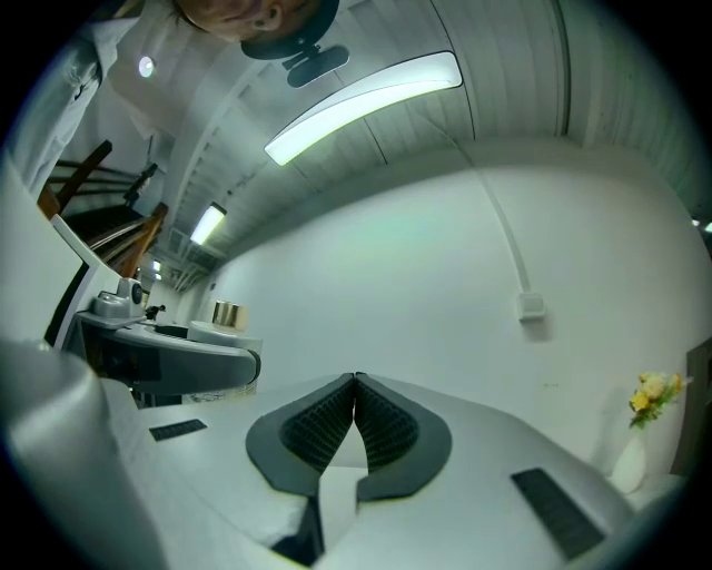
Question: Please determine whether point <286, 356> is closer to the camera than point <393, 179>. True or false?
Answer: True

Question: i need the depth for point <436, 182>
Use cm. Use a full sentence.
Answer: Along the camera's viewing axis, point <436, 182> is 84.6 cm out.

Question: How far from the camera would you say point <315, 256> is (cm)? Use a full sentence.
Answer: The camera's distance to point <315, 256> comes out to 109.4 cm.

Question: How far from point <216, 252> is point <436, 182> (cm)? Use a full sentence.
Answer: Point <216, 252> lies at a distance from point <436, 182> of about 308.8 cm.

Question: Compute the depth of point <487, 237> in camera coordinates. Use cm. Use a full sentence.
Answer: The z-distance from the camera to point <487, 237> is 58.7 cm.

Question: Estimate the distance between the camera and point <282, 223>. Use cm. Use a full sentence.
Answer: The depth of point <282, 223> is 166.7 cm.

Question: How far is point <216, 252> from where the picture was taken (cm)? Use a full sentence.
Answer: The z-distance from the camera to point <216, 252> is 223.7 cm.

